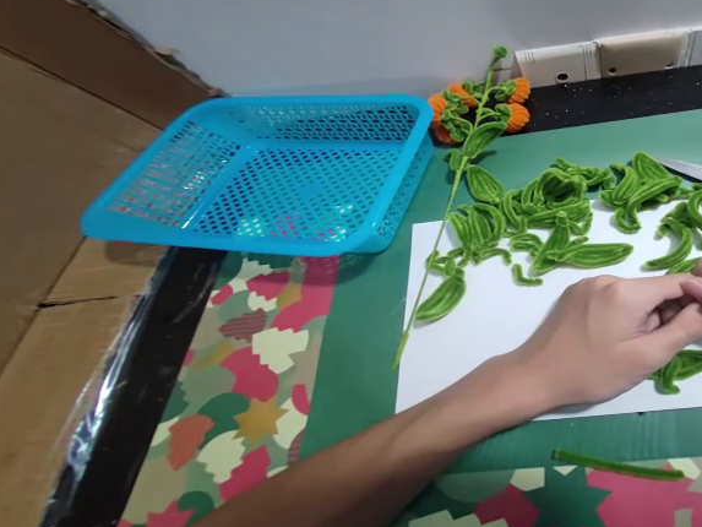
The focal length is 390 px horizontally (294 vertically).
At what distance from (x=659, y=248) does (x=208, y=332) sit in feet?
1.256

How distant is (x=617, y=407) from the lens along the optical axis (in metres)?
0.222

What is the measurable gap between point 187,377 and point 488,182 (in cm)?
31.5

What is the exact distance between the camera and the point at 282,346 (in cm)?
38.8

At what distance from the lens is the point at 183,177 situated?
52.0 cm

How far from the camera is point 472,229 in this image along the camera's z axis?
32.0cm

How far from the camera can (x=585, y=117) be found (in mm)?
323

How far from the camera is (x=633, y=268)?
24.5cm

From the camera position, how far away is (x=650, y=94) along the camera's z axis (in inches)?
11.55

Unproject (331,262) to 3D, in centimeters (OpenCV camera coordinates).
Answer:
(-1.4, -0.2, 40.0)

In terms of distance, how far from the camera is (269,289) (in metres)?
0.424

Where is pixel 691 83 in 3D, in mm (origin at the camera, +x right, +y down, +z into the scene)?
(310, -238, 273)

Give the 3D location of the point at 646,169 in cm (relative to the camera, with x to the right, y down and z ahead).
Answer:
(22.9, -10.1, 26.0)

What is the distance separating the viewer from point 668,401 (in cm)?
20.5
